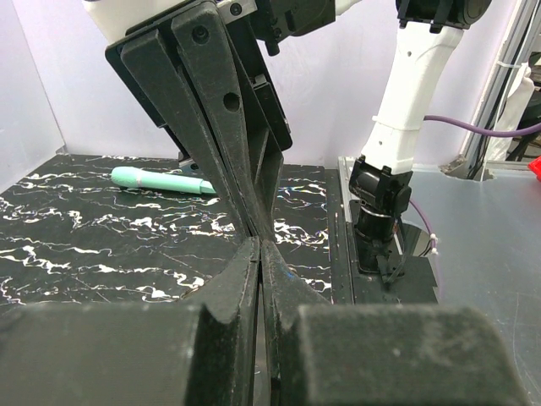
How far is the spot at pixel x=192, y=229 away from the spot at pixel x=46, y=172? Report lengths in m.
~0.450 m
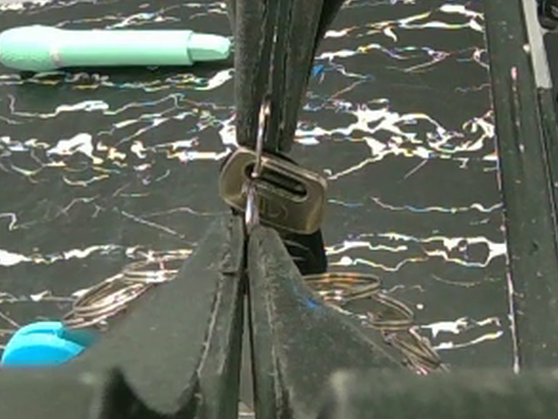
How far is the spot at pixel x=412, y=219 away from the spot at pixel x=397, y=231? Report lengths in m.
~0.014 m
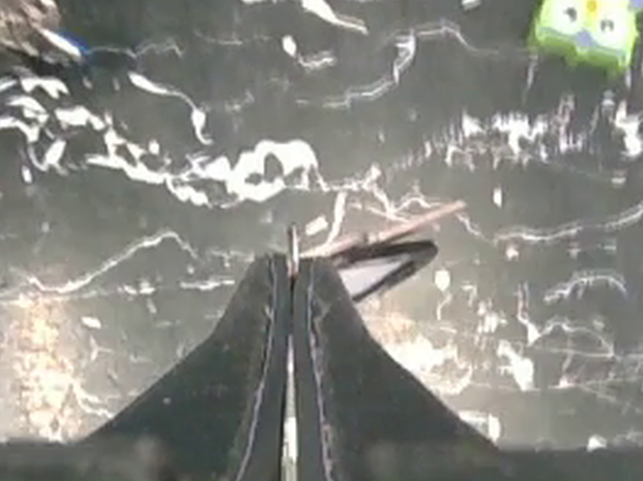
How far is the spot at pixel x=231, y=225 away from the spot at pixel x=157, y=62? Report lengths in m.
~0.090 m
